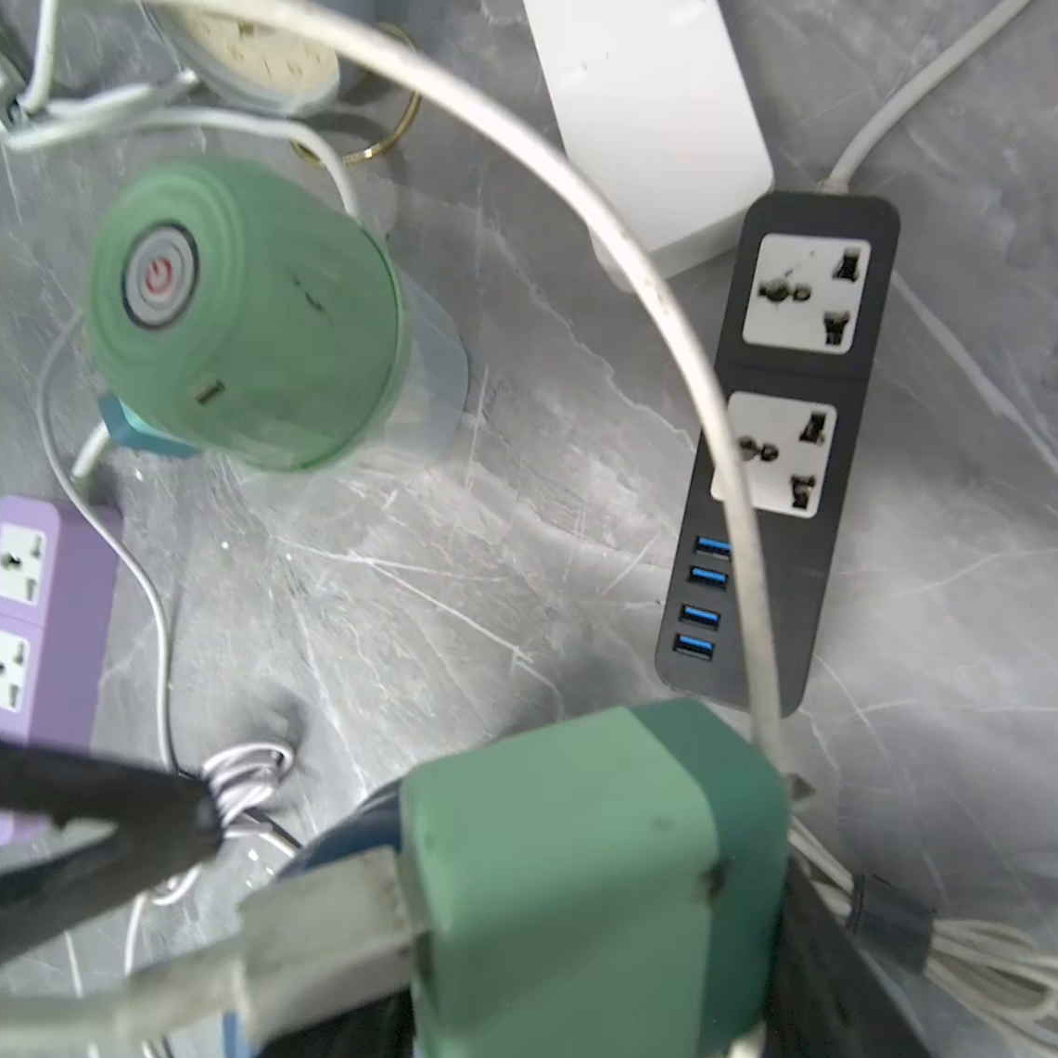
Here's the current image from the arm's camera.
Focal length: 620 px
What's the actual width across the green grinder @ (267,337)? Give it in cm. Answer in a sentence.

Edge to edge, the green grinder @ (267,337) spans 7.8 cm.

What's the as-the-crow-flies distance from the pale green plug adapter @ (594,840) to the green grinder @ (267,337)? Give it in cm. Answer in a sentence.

The segment joining the pale green plug adapter @ (594,840) and the green grinder @ (267,337) has a length of 15.8 cm.

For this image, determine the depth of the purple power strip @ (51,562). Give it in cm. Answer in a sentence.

The z-distance from the camera to the purple power strip @ (51,562) is 30.5 cm.

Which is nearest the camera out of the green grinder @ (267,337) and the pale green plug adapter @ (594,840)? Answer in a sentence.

When the green grinder @ (267,337) and the pale green plug adapter @ (594,840) are compared by distance to the camera, the closer is the pale green plug adapter.

